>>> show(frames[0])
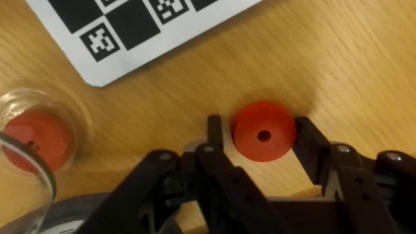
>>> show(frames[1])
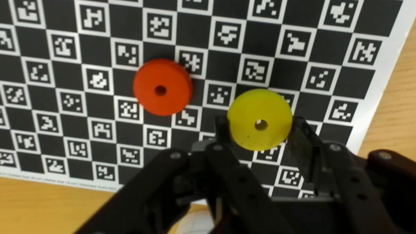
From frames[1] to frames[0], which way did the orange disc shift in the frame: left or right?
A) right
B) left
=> A
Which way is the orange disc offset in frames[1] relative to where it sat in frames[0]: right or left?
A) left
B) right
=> A
